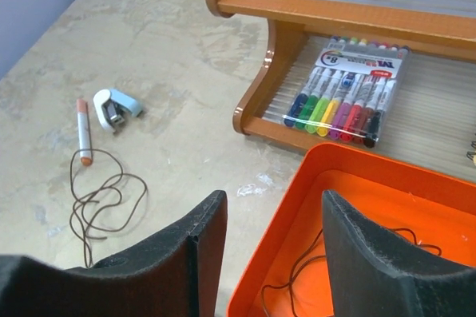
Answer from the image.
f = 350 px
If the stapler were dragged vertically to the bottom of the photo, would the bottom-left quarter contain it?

yes

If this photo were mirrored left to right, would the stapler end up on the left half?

no

